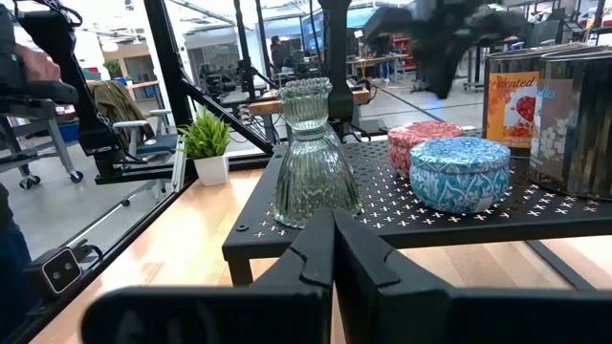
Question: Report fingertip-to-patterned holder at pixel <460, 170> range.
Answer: 0.119 meters.

